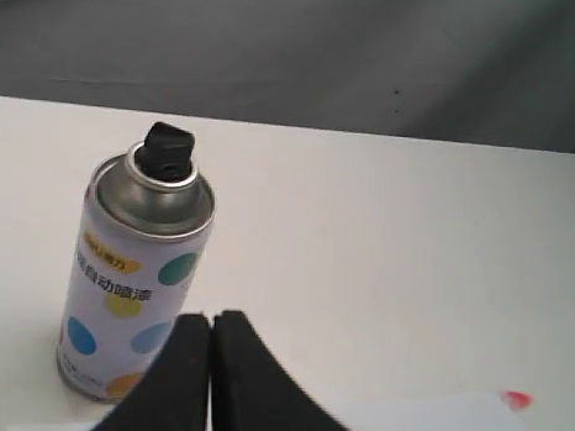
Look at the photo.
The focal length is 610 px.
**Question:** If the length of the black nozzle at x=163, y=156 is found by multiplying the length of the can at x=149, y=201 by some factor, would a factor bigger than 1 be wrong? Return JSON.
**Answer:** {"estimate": "yes"}

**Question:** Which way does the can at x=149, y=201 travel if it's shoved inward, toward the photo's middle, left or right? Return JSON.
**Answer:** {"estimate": "right"}

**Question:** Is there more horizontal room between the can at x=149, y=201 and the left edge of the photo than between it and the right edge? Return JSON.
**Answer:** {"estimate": "no"}

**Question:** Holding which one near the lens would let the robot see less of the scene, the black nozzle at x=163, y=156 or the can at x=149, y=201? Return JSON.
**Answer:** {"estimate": "the can"}

